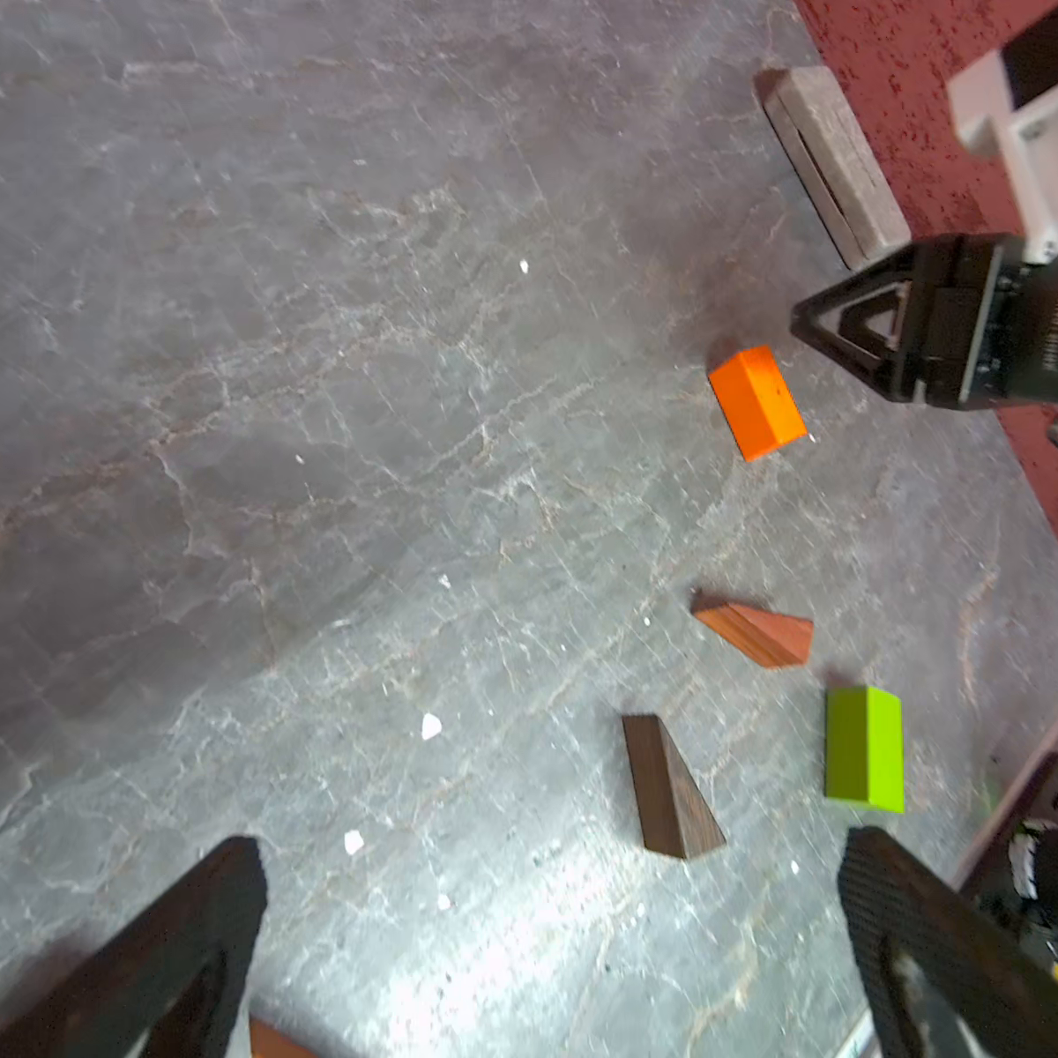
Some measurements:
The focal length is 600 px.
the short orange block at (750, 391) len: 5.9 cm
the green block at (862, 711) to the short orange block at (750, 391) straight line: 19.0 cm
